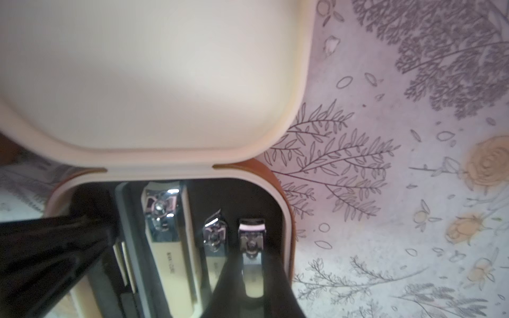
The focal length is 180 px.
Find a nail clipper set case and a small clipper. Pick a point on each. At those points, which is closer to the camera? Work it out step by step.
Nail clipper set case: at (151, 75), depth ≈ 6.5 cm
Small clipper: at (214, 231), depth ≈ 9.0 cm
Compare the depths: 6.5 < 9.0
Closer to the camera: nail clipper set case
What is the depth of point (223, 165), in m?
0.075
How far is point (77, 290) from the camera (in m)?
0.089
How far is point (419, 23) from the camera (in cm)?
7.6
